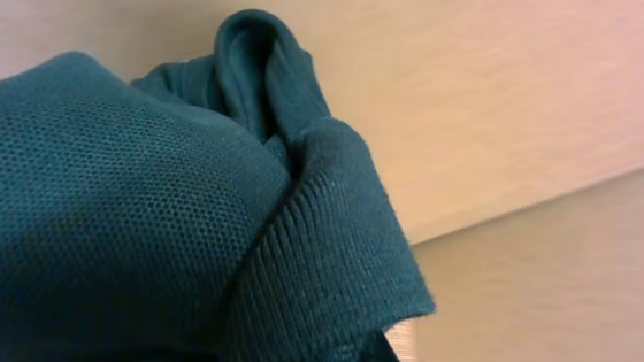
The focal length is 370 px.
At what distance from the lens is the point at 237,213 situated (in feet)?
0.308

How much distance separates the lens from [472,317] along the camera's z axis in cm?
45.8

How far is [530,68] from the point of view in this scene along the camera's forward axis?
231 mm

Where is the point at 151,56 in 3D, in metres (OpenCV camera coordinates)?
(-0.098, -0.071, 0.210)

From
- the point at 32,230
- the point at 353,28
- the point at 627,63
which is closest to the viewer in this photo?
the point at 32,230

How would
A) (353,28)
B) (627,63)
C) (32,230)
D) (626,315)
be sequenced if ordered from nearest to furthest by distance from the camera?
(32,230), (353,28), (627,63), (626,315)

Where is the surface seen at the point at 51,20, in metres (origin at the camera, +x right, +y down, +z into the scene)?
(-0.138, -0.082, 0.185)

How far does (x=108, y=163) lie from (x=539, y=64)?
24.1 centimetres

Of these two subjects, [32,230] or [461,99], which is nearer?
[32,230]

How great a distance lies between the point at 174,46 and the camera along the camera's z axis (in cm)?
20.5

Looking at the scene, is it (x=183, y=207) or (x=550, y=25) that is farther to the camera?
(x=550, y=25)

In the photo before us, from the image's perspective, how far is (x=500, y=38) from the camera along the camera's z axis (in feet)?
0.682

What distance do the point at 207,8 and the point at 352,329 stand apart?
17.1 cm

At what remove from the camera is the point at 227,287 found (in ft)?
0.301

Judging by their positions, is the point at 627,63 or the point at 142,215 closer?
the point at 142,215

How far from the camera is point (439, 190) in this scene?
1.272 ft

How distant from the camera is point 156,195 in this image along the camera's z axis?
0.294 ft

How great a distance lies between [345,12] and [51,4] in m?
0.145

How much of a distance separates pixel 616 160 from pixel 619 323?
152mm

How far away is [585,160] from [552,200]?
8.8cm

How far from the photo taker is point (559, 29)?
20.4cm

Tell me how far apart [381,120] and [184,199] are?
20.4cm

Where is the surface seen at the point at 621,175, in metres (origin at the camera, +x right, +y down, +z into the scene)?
(0.296, -0.006, 0.369)
